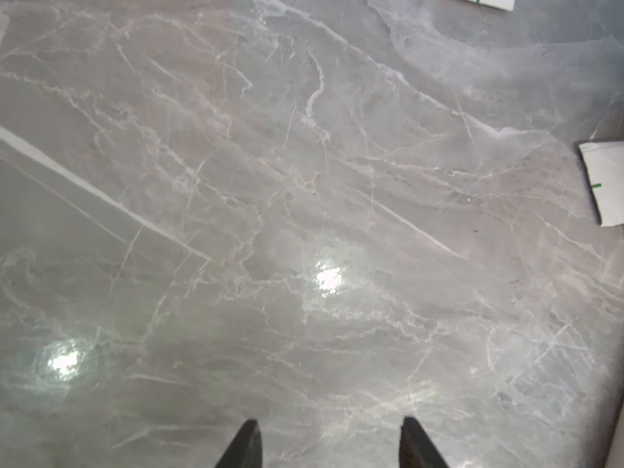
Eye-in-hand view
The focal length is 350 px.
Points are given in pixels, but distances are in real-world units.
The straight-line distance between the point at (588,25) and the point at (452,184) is 16.8 cm.
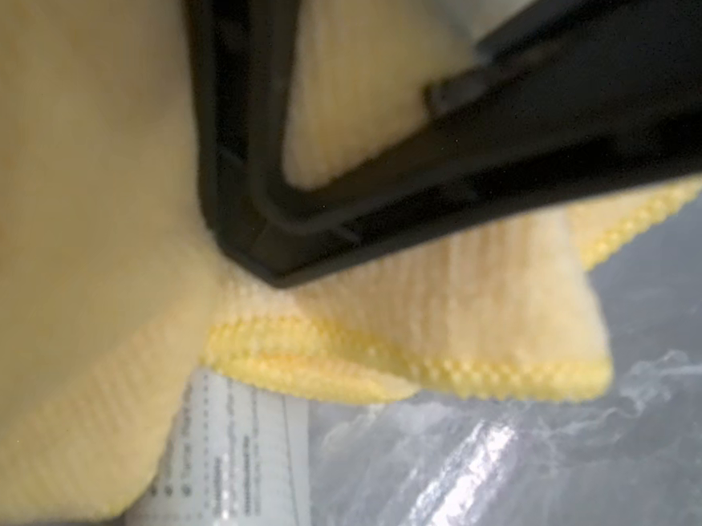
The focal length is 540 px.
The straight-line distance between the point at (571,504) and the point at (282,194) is 9.5 cm.
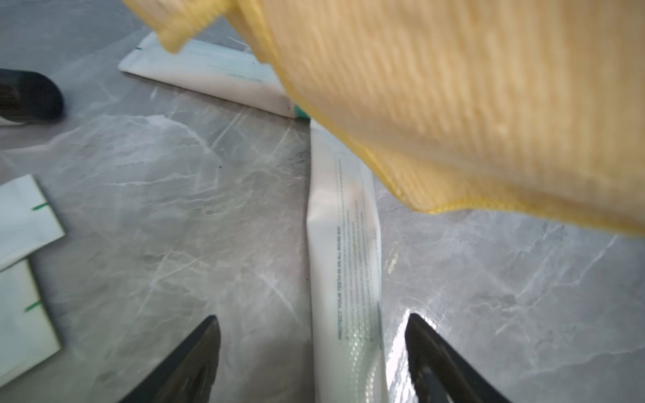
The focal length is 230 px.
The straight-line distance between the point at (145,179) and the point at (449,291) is 19.9 cm.
